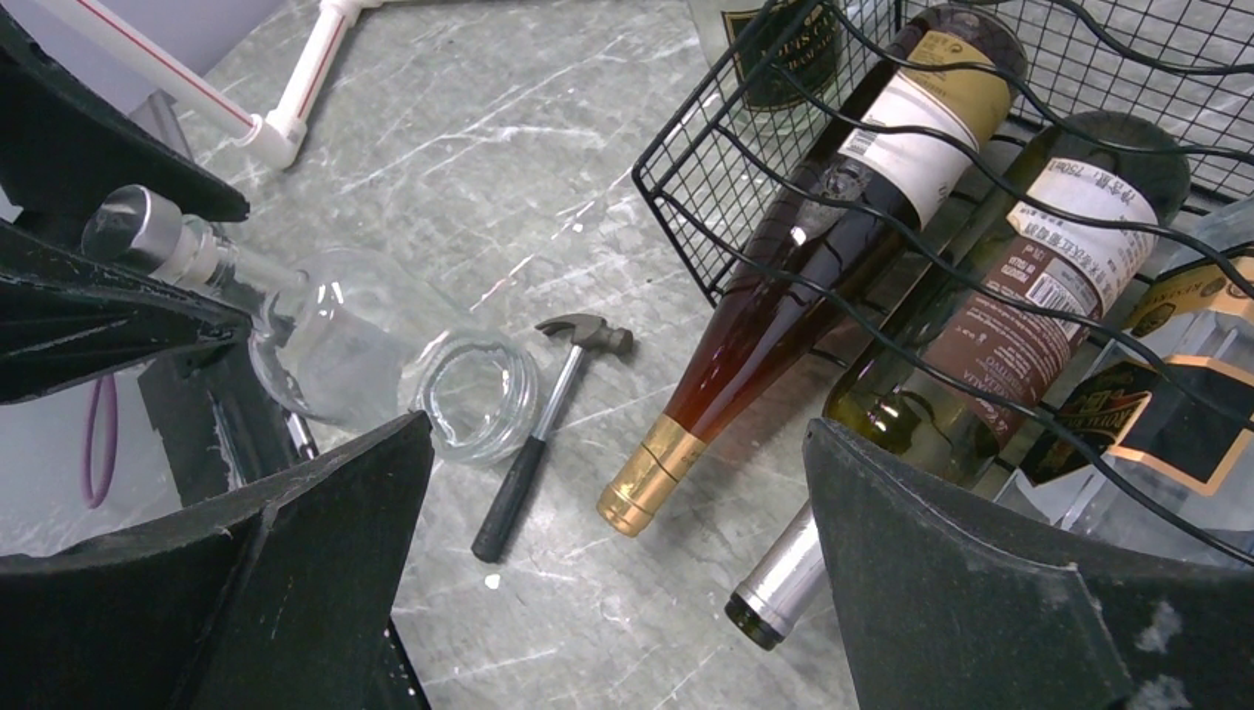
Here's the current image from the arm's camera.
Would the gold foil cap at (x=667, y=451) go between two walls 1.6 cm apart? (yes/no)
no
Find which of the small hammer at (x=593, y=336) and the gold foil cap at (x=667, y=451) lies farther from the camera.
the small hammer
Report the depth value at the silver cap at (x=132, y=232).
22.3 cm
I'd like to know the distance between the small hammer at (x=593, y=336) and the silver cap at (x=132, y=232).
24.2 cm
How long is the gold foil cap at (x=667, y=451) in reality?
6.1 cm
